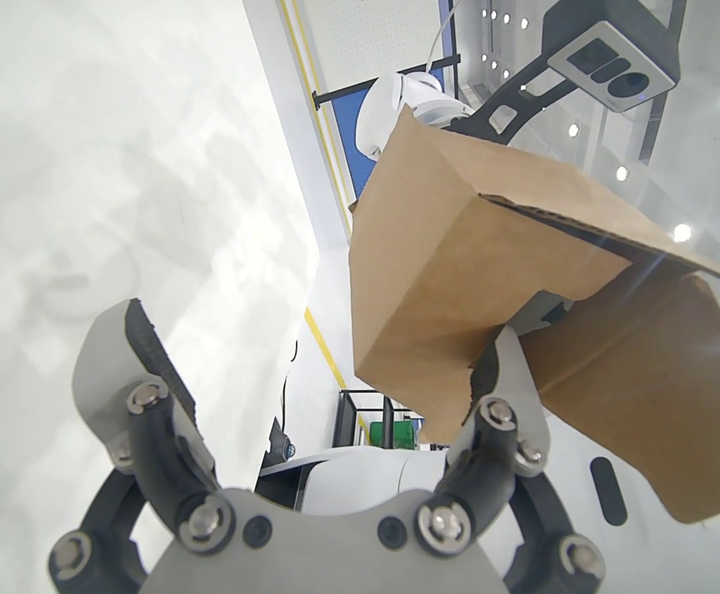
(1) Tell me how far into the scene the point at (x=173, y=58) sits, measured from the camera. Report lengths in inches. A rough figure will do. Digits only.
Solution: 12
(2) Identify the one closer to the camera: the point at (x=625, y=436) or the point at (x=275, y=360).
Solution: point at (x=625, y=436)
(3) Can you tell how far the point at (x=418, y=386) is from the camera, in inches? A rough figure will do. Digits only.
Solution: 5
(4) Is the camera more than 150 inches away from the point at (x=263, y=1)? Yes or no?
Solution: No
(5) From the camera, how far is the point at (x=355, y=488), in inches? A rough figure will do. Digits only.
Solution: 20
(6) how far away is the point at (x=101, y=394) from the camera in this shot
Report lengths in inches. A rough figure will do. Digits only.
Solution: 3
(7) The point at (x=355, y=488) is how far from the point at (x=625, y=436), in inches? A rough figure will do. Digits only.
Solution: 19
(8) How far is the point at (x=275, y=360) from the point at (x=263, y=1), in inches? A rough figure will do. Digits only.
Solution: 100
